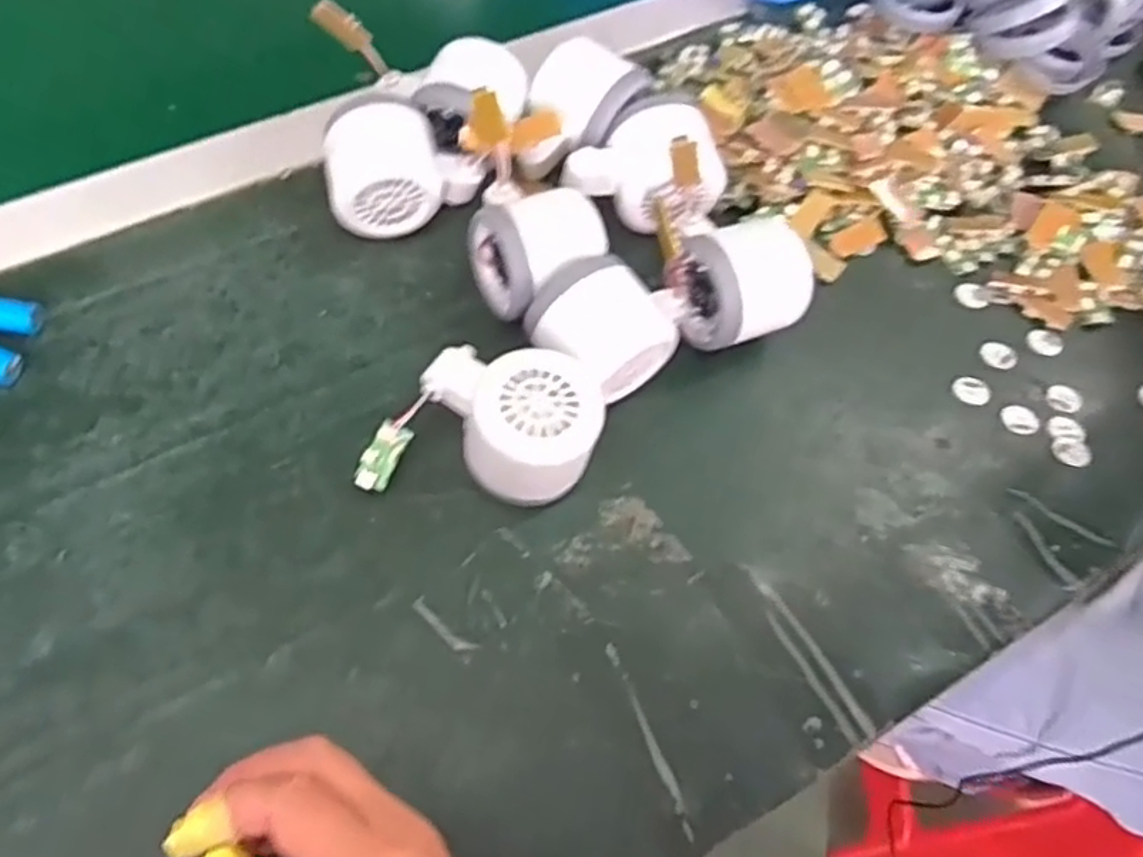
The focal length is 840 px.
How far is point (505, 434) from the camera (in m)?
0.36
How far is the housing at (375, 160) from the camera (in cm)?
45.6
